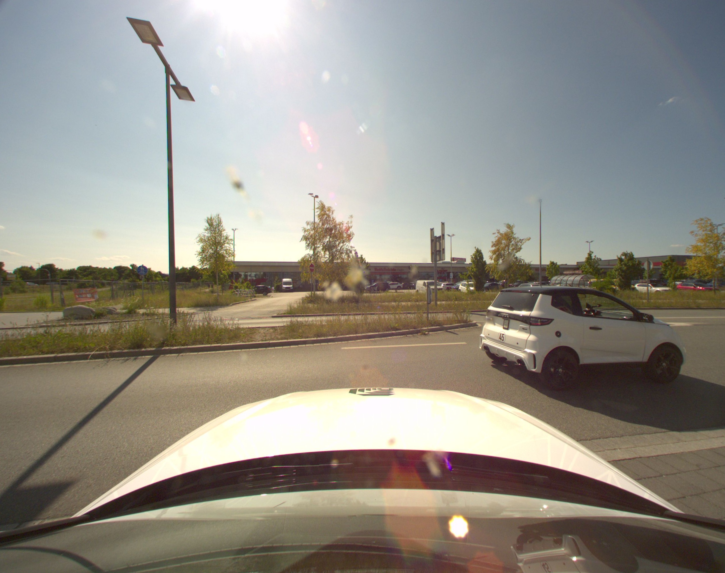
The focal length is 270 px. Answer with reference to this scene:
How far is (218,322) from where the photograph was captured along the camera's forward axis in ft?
23.6

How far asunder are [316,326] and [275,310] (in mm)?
8455

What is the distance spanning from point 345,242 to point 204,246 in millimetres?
10581

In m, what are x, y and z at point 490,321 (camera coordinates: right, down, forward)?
(1.84, 0.54, 4.05)

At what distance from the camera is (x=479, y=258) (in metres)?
28.7

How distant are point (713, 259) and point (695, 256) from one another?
1576 millimetres

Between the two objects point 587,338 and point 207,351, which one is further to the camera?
point 207,351

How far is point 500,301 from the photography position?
409cm

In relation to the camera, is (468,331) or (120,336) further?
(120,336)

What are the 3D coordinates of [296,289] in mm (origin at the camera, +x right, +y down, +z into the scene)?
(-15496, 902, 59479)

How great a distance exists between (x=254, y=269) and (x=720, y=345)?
65671 mm

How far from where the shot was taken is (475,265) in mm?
28343

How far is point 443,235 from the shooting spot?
14.9 meters

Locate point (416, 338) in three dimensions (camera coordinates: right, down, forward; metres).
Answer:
(1.26, 1.36, 6.96)

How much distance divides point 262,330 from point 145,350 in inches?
113

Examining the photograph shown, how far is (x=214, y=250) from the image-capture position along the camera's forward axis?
20296 mm

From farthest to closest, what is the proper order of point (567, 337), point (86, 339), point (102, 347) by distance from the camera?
point (86, 339) → point (102, 347) → point (567, 337)

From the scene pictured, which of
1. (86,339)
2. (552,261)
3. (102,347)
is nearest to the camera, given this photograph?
(102,347)

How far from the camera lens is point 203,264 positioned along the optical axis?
19893mm

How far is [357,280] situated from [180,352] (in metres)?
21.4

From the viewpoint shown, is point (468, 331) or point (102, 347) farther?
point (102, 347)

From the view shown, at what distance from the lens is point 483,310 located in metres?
4.26

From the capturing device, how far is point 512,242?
22739mm
